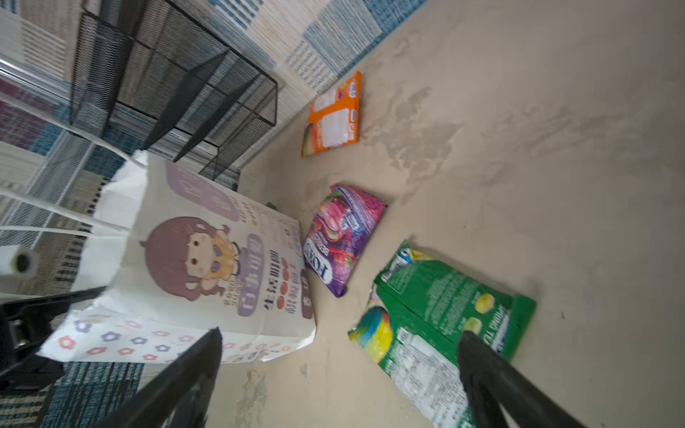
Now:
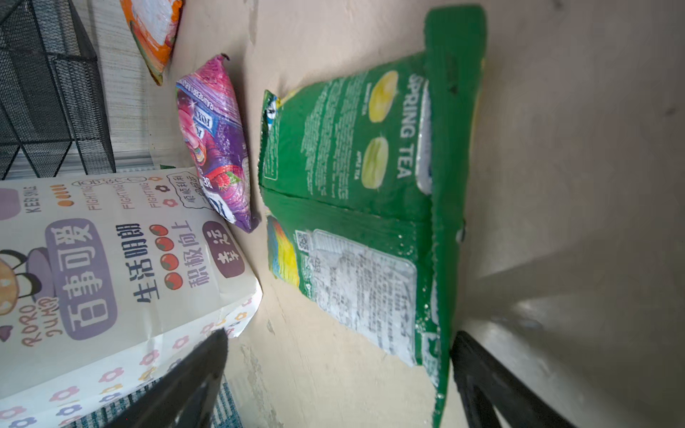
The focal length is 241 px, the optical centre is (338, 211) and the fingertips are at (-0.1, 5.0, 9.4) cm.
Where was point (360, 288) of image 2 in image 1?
[434, 381]
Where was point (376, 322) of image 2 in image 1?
[438, 404]
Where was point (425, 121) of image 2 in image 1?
[503, 328]
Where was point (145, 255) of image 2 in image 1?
[277, 277]
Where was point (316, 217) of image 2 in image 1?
[421, 330]
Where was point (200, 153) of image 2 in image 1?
[334, 234]
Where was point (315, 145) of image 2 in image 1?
[437, 296]
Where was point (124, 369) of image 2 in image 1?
[234, 346]
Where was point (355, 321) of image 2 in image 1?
[421, 398]
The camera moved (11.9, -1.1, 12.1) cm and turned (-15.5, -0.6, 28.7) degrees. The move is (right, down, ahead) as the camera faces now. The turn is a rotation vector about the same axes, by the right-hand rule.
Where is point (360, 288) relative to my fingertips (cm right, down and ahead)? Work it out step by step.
Match in image 1: (434, 381)
Lens distortion: small
With the camera's turn undone = (434, 381) rotated by (15.5, 0.6, -28.7) degrees = (474, 243)
Disparity in x = 474 - 360 = 114 px
Pixels from centre = 474 - 338 = 136 px
Depth = (focal length × move right - pixels from centre × move ahead) / disparity = (241 × 11.9 - 136 × 12.1) / 114 = (2867.9 - 1645.6) / 114 = 1222.3 / 114 = 10.7 cm
Right of the camera ≈ 1.0 cm
Down from the camera ≈ 3.2 cm
From the fingertips = (right, down, depth) - fingertips = (1.0, 3.2, 10.7) - (-0.1, 5.0, 9.4) = (1.1, -1.8, 1.3) cm
Between the fingers? no
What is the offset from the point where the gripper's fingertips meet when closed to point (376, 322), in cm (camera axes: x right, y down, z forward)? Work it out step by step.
Match in image 1: (438, 404)
Lens distortion: small
With the camera's turn undone = (438, 404) rotated by (15.5, 0.6, -28.7) degrees = (484, 258)
Disparity in x = 484 - 376 = 108 px
Pixels from centre = 484 - 338 = 146 px
Depth = (focal length × move right - pixels from centre × move ahead) / disparity = (241 × 11.9 - 146 × 12.1) / 108 = (2867.9 - 1766.6) / 108 = 1101.3 / 108 = 10.2 cm
Right of the camera ≈ 1.6 cm
Down from the camera ≈ 4.4 cm
From the fingertips = (right, down, depth) - fingertips = (1.6, 4.4, 10.2) - (-0.1, 5.0, 9.4) = (1.7, -0.6, 0.8) cm
Between the fingers? maybe
